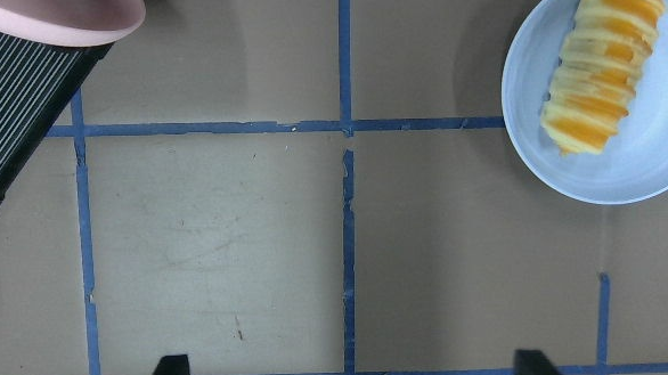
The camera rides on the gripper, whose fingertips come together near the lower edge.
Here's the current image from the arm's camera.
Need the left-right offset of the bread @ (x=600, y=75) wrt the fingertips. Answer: That's 22.2 cm right.
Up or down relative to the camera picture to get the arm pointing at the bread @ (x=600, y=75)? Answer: In the picture, up.
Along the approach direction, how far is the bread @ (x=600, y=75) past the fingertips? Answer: I'd say 28.1 cm.
